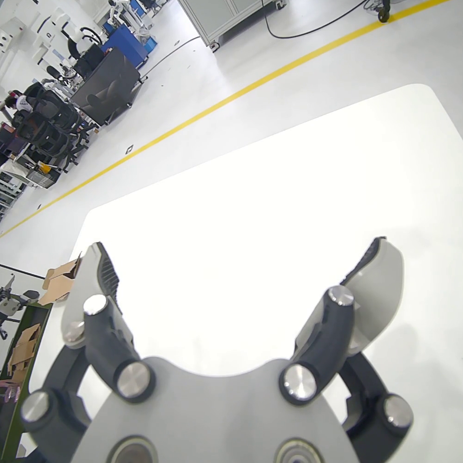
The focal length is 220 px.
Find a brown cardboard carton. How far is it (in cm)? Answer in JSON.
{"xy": [22, 352], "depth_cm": 89.0}
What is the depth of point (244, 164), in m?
0.483
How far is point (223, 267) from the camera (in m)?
0.399
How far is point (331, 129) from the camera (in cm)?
39.4
